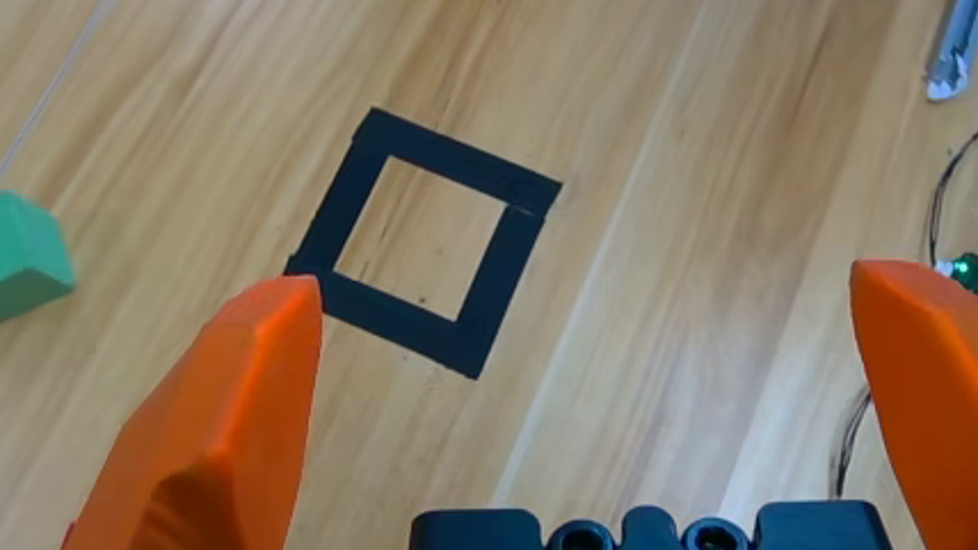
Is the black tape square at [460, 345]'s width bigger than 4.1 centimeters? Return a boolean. True
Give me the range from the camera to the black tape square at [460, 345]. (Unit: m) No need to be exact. 0.41
